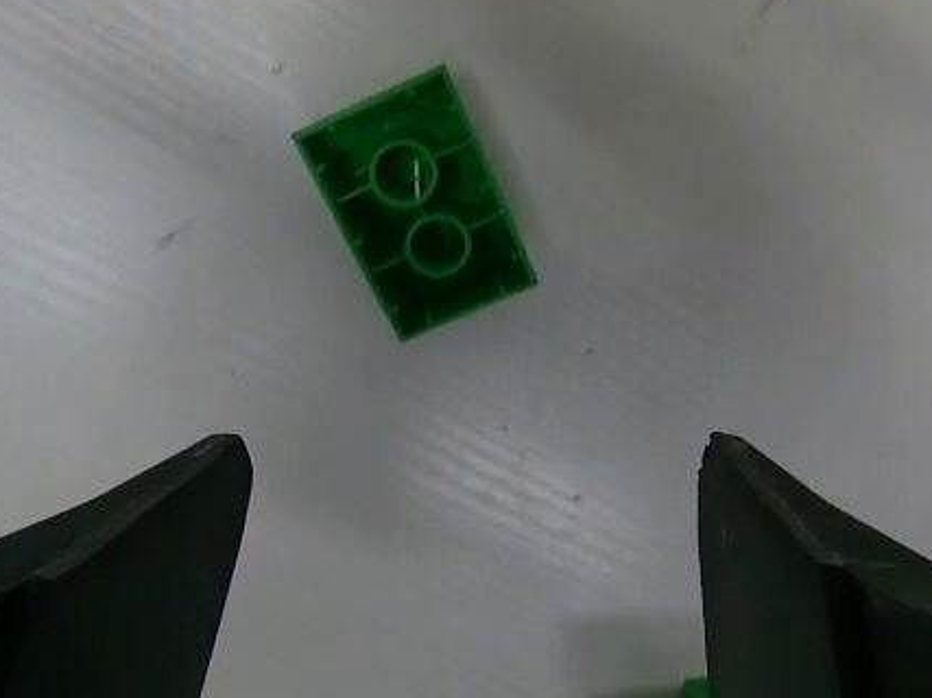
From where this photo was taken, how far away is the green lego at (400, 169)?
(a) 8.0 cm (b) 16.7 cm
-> b
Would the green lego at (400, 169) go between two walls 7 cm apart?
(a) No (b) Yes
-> b
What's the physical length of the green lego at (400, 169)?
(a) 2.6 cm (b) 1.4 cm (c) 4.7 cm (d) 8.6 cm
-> c
